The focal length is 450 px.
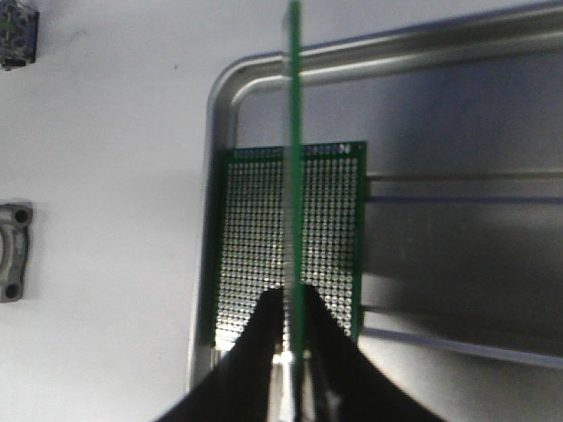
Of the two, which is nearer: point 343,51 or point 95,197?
point 343,51

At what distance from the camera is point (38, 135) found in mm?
242

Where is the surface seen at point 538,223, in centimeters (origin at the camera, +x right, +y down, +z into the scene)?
(7.0, 0.3, 12.2)

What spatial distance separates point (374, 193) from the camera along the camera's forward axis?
0.482 ft

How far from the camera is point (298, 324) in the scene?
3.71 inches

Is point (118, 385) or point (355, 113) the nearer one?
point (355, 113)

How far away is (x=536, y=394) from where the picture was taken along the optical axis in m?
0.118

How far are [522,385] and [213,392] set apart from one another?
9.1 cm

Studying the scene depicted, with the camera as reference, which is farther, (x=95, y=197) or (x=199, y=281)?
(x=95, y=197)

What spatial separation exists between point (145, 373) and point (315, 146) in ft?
0.391

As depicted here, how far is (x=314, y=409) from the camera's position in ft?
0.216

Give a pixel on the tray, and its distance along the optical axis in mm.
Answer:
[465, 54], 135 mm

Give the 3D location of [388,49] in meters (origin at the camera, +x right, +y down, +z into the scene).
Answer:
(0.035, -0.052, 0.144)

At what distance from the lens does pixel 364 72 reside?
0.150 metres

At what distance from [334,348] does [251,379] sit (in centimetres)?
1.7

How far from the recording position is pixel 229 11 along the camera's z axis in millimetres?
183

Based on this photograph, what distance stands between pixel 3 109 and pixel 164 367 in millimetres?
182

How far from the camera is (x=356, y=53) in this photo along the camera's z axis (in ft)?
0.486

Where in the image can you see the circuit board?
(292, 154)
